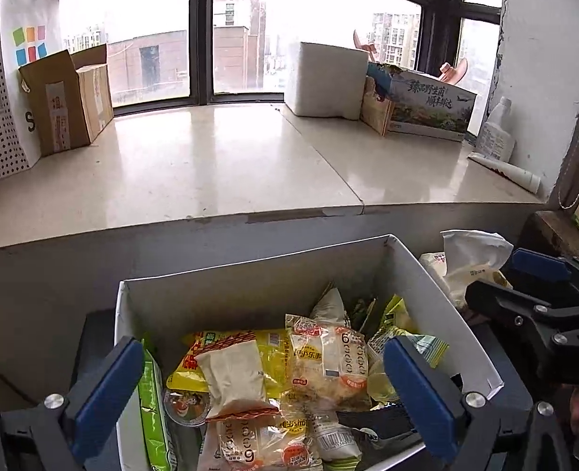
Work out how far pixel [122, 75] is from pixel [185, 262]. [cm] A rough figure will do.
Approximately 65 cm.
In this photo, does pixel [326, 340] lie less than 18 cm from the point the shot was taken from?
No.
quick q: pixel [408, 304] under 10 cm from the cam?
No.
